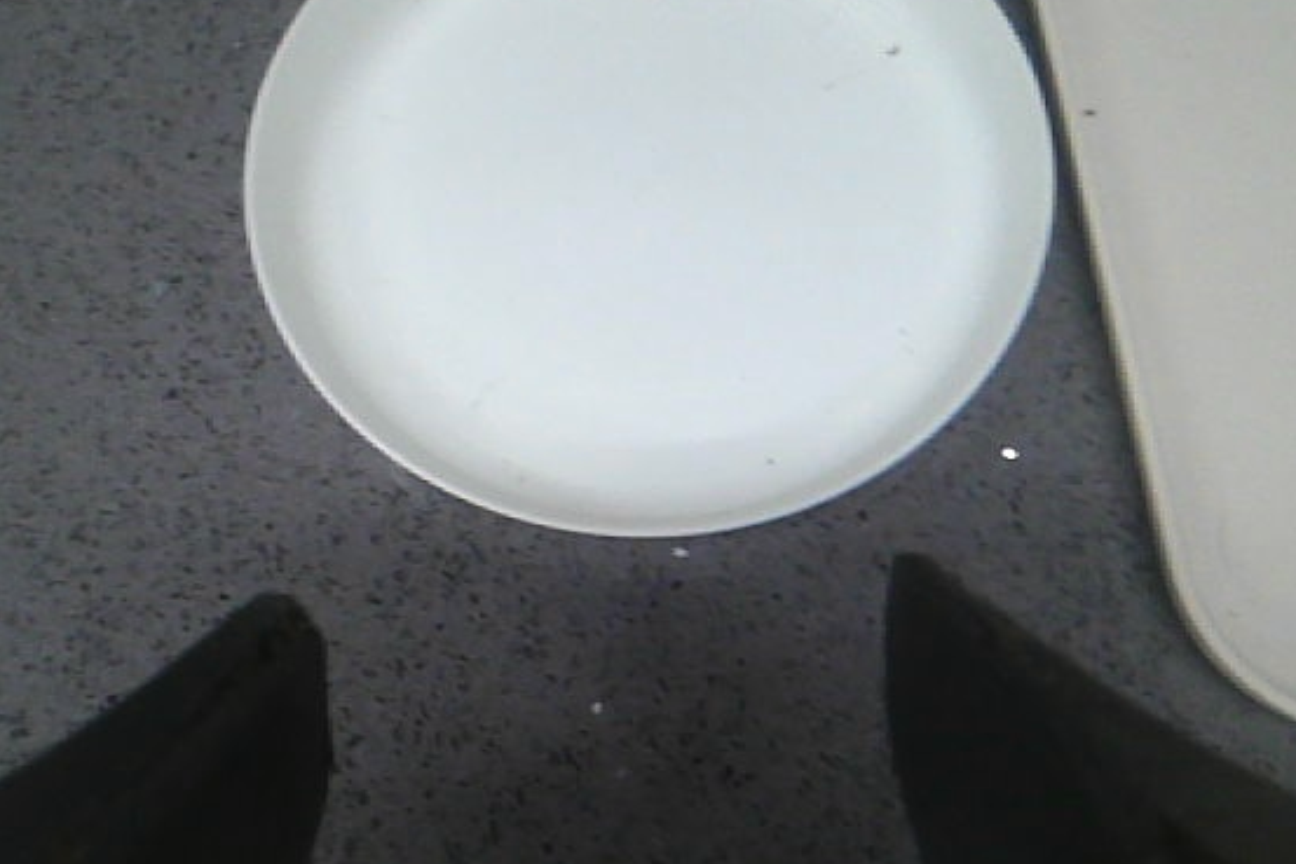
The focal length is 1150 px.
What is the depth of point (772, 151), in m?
0.285
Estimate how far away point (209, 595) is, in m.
0.256
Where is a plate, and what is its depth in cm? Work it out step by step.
Position in the image: (650, 195)
Endpoints: (247, 213), (1048, 213)
Size in pixels = 1048 - 247 = 801 px
True size ≈ 18.1 cm
Distance from the camera = focal length × true size / size in pixels = 1150 × 18.1 / 801 = 26.0 cm
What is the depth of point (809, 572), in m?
0.247
